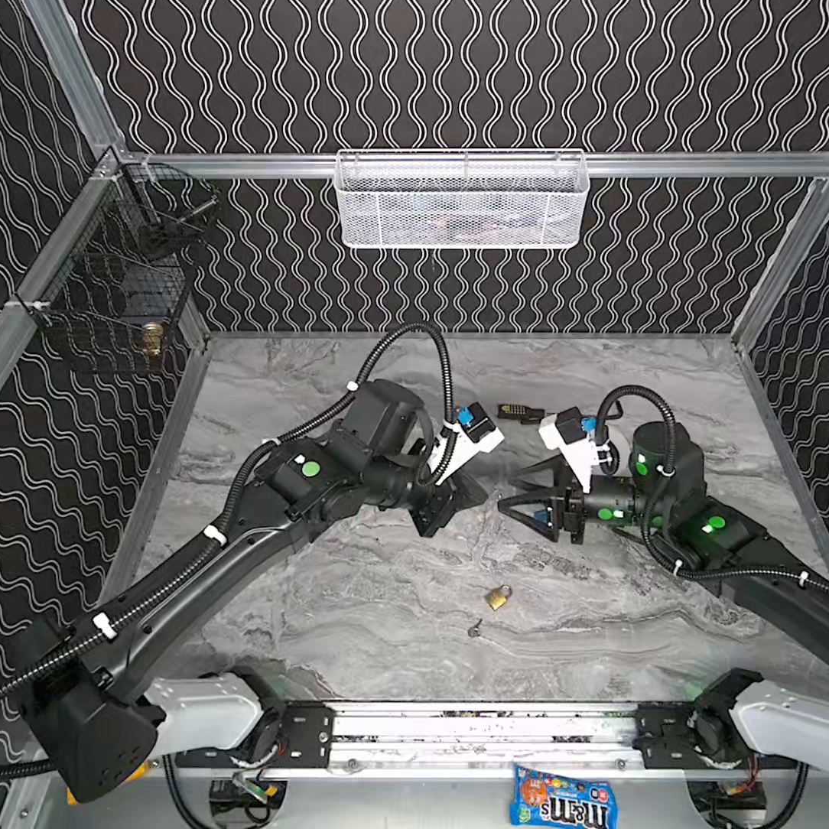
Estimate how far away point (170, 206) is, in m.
1.021
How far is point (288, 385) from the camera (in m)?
1.137
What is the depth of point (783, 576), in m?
0.521
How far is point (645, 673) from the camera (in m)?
0.814
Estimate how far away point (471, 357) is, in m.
1.192
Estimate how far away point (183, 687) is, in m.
0.549
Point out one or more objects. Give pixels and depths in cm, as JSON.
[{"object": "brass item in basket", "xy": [151, 330], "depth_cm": 82.4}, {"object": "brass padlock", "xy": [497, 598], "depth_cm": 86.4}, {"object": "white mesh basket", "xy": [441, 199], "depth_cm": 129.1}, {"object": "black wire basket", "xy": [115, 287], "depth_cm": 95.1}]
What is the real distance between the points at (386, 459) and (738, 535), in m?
0.362
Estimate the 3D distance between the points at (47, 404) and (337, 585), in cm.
48.7
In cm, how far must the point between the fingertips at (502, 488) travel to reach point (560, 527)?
9.5
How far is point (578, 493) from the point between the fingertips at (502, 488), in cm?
10.9
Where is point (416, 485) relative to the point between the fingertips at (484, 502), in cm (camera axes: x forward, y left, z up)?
-9.3, 7.9, 3.5
